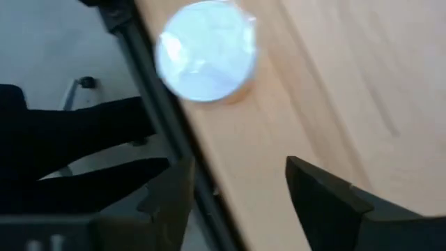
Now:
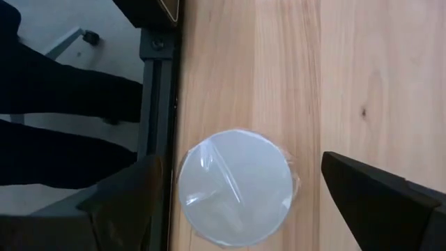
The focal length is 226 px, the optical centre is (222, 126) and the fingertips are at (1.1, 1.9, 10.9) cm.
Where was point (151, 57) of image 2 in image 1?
[116, 26]
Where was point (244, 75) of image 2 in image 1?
out of view
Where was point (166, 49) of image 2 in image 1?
[124, 12]
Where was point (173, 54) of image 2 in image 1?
[132, 13]
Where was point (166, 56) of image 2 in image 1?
[127, 18]
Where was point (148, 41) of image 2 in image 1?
[106, 15]
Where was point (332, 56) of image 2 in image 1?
out of view
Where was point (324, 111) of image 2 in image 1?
out of view
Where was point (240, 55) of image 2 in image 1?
out of view
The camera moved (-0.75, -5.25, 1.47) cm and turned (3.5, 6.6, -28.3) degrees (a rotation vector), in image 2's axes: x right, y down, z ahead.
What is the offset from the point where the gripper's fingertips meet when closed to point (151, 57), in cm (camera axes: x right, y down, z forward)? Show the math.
Same point in image 1: (116, 26)
Lens distortion: small
Corrected for the turn = (116, 26) rotated by (-3.5, -6.6, 28.3) degrees = (147, -7)
Parallax in y = -7 - 57 = -64 px
Pixels from centre = -7 - 126 = -133 px
Depth = (focal length · move down - pixels from centre · move ahead) / parallax = (226 · (-5.25) - (-133) · 1.47) / (-64) = (-1186.5 - (-195.51)) / (-64) = -990.99 / (-64) = 15.5 cm
Right of the camera = (x - centre x) · depth / focal length = (151 - 222) · 15.5 / 226 = -4.9 cm
Down from the camera = (y - centre y) · depth / focal length = (57 - 126) · 15.5 / 226 = -4.7 cm
Offset = (right, down, depth) - fingertips = (-4.9, -4.7, 15.5) - (1.1, 1.9, 10.9) = (-6.0, -6.6, 4.6) cm
Between the fingers? no
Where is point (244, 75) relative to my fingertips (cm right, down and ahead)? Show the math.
Same point in image 1: out of view, so can't triangulate
Estimated depth ≈ 15.5 cm
Right of the camera = (x - centre x) · depth / focal length = (244 - 222) · 15.5 / 226 = 1.5 cm
Down from the camera = (y - centre y) · depth / focal length = (75 - 126) · 15.5 / 226 = -3.5 cm
Offset = (right, down, depth) - fingertips = (1.5, -3.5, 15.5) - (1.1, 1.9, 10.9) = (0.4, -5.4, 4.6) cm
Between the fingers? no
